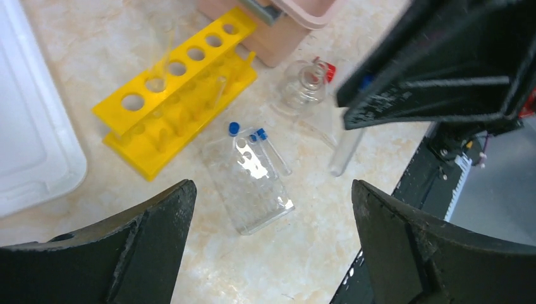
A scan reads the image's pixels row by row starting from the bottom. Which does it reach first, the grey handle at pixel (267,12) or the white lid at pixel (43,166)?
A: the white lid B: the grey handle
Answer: A
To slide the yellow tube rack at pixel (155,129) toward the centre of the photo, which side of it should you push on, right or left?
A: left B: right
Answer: A
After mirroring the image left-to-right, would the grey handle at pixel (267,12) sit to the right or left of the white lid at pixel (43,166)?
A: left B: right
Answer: A
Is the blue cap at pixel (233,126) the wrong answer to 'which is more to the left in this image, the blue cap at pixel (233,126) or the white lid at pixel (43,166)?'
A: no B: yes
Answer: B
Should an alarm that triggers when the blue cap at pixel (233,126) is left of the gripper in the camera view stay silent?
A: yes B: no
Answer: B
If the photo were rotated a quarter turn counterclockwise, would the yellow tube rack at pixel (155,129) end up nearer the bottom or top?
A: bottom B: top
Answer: A
